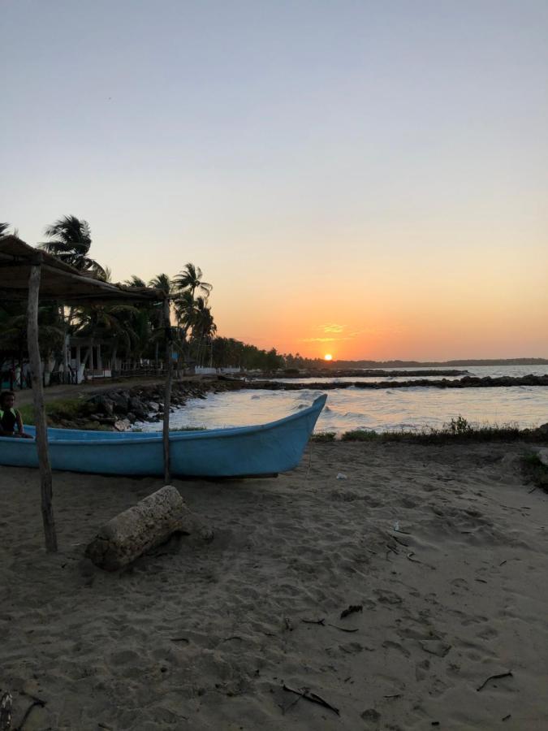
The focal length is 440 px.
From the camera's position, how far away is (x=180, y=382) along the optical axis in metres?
38.4

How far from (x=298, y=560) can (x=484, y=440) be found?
7608 millimetres

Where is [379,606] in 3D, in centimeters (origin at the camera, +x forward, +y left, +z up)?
(346, -83, -189)

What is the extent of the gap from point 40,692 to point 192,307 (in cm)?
4325

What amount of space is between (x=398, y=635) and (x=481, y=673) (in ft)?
1.81

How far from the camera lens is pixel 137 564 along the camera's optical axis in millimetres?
4012

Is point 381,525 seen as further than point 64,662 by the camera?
Yes

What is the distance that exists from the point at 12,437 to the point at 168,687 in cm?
625

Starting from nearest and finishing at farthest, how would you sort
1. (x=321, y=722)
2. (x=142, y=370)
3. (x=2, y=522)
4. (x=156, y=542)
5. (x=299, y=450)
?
1. (x=321, y=722)
2. (x=156, y=542)
3. (x=2, y=522)
4. (x=299, y=450)
5. (x=142, y=370)

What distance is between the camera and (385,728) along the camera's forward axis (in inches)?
90.7

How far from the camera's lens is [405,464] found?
8.38 metres

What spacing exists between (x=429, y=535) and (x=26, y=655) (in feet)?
12.9

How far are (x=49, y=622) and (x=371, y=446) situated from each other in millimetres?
8328

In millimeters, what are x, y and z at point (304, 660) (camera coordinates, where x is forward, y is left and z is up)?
(2803, -196, -1875)

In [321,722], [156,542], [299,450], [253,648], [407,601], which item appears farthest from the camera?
[299,450]

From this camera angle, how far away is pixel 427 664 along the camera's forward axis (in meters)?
2.82

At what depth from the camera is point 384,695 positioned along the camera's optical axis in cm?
254

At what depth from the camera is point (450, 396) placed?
33.6 m

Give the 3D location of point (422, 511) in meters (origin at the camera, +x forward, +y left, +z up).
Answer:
(5.56, -1.87, -1.84)

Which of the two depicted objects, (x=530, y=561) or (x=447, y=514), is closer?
(x=530, y=561)

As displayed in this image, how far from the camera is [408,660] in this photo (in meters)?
2.85

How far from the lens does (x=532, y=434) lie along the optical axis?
10281mm

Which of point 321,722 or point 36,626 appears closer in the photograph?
point 321,722
